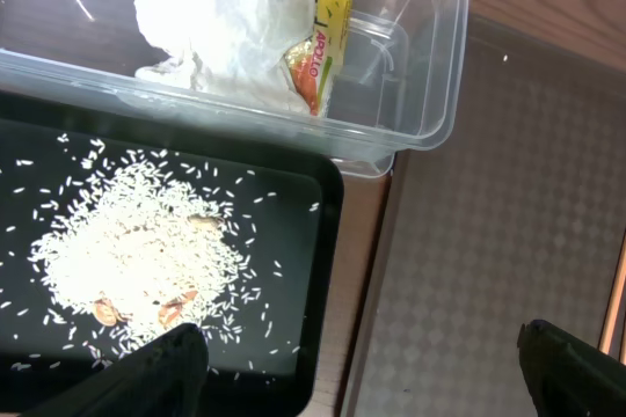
- left or right from the jaws to the black tray seen at x=26, y=121: left
- the black tray seen at x=26, y=121 axial distance ahead of gripper (inches): 7.6
- required vertical end effector shift to the black tray seen at x=26, y=121, wrist frame (inches; use signs: + is up): +0.5
